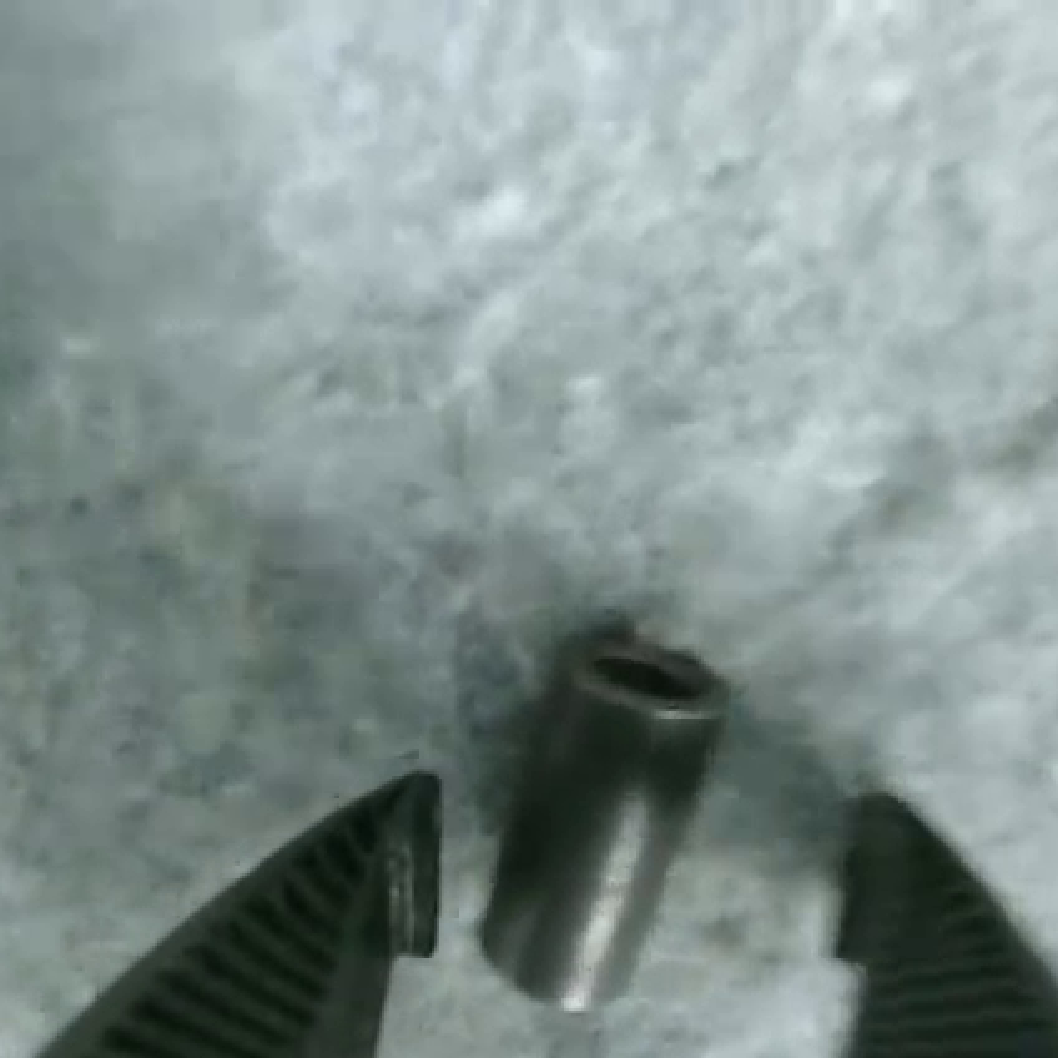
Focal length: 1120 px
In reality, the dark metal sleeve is 0.7 inches wide.
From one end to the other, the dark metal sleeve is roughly 1.5 inches.
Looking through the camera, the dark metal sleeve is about 4.3 inches away.
